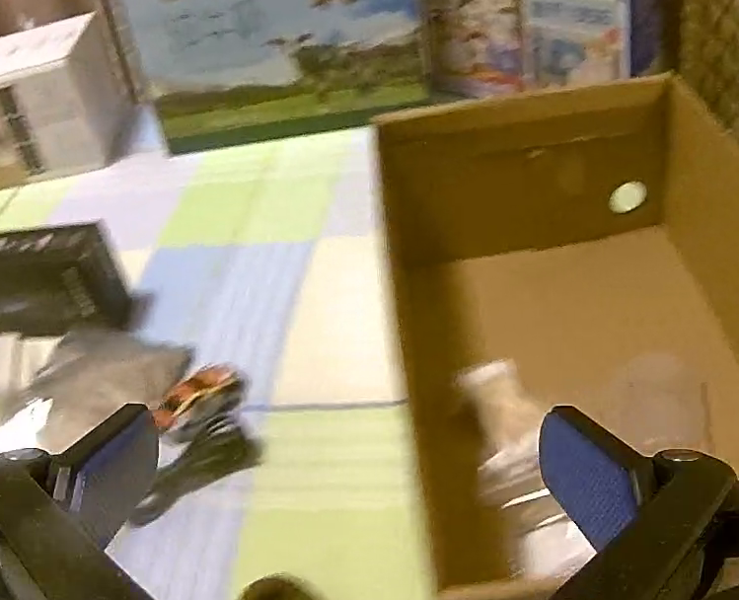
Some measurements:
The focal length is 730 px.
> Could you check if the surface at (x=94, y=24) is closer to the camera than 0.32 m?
no
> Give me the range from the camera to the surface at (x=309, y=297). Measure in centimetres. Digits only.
55.0
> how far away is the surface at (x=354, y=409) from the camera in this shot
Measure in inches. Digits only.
18.3
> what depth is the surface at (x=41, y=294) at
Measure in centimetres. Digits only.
52.1
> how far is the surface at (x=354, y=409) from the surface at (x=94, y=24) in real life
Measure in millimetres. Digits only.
546
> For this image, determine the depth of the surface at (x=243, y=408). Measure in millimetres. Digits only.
477
